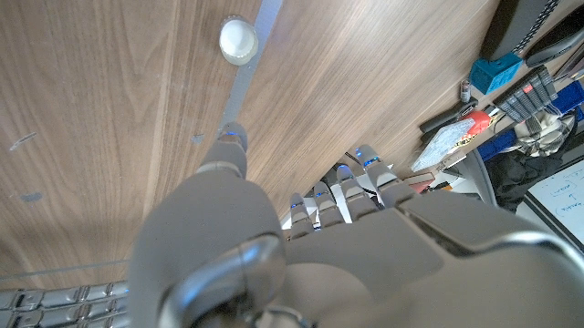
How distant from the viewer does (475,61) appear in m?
0.44

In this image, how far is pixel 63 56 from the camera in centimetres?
17.9

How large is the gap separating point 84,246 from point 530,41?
3.314 ft

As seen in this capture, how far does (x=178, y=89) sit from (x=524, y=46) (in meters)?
0.67

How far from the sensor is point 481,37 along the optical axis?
391 millimetres

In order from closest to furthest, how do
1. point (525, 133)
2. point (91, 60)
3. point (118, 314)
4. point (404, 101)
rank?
1. point (91, 60)
2. point (118, 314)
3. point (404, 101)
4. point (525, 133)

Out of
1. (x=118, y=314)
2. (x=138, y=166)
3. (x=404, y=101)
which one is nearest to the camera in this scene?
(x=138, y=166)

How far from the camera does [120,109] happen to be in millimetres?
228

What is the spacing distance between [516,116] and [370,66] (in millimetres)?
770

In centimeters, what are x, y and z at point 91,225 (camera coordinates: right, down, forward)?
(-35.6, 8.4, 35.8)

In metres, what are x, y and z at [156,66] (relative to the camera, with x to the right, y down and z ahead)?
(-0.140, -0.102, 0.207)

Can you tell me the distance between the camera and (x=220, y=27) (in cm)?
19.9

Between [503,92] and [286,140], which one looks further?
[503,92]

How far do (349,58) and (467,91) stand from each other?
0.41 m

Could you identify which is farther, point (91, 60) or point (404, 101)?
point (404, 101)

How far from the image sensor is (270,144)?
0.35m

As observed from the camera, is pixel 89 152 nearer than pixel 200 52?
No

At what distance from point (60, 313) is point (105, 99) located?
0.32 m

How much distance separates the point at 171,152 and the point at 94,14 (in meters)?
0.16

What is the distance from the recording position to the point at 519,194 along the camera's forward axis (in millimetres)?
1076

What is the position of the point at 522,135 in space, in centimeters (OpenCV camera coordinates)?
(110.9, -17.3, 97.8)

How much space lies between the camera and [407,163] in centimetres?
74.8

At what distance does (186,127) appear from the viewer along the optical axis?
0.890 ft
